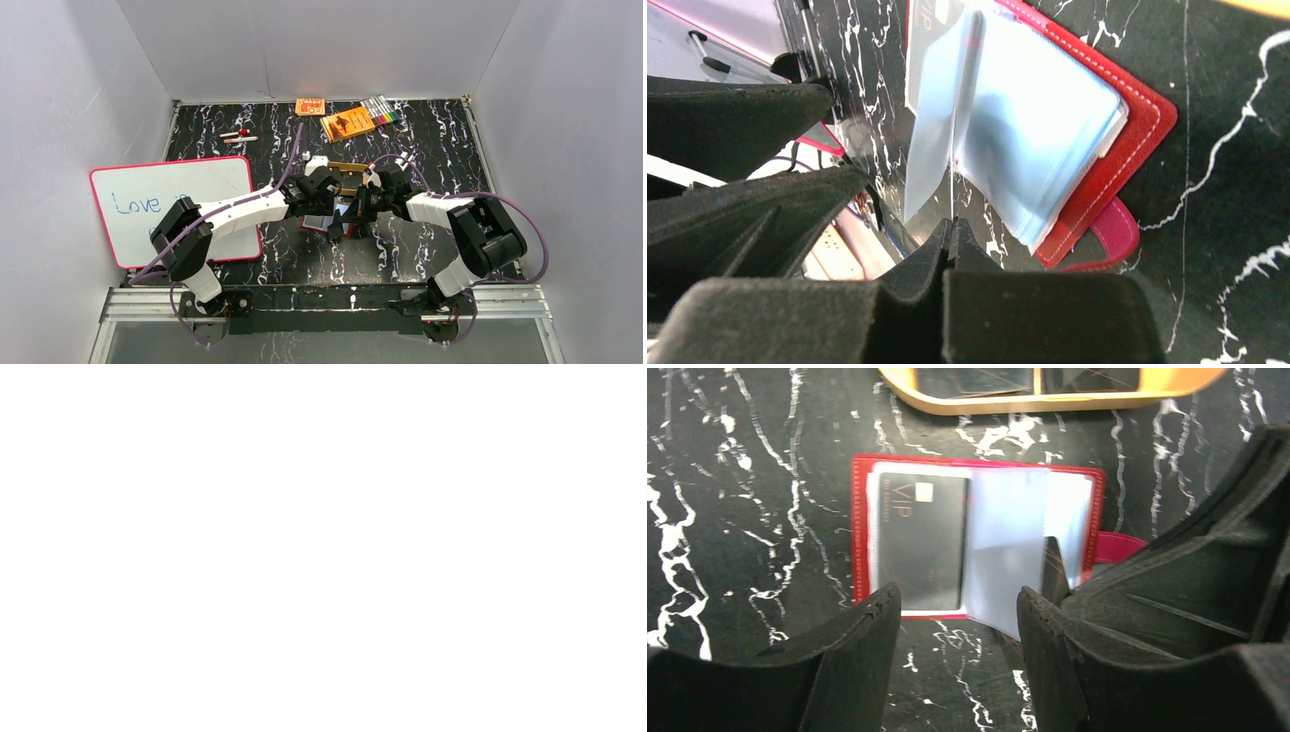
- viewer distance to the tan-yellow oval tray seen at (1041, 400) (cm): 17
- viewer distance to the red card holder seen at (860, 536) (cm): 20
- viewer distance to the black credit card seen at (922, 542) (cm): 20
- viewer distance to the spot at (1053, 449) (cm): 21
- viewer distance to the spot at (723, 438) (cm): 18
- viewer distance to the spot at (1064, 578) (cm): 18
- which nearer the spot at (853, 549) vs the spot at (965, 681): spot at (853, 549)
